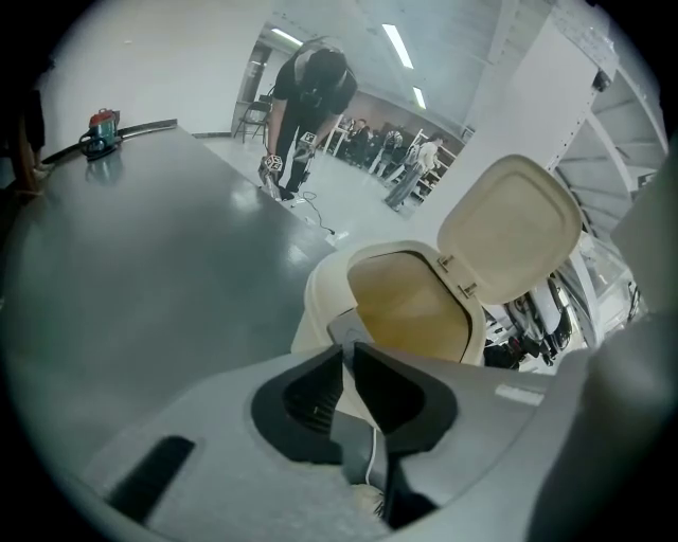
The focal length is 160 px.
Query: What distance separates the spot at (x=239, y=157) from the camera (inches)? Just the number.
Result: 88.6
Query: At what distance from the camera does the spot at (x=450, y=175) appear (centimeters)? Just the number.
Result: 46.0
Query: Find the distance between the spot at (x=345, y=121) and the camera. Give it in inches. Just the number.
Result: 157.2
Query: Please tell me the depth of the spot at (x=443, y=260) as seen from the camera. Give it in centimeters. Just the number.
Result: 31.9
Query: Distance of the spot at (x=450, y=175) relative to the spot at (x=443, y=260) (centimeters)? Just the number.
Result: 38.3
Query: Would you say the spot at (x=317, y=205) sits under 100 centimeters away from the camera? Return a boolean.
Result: False
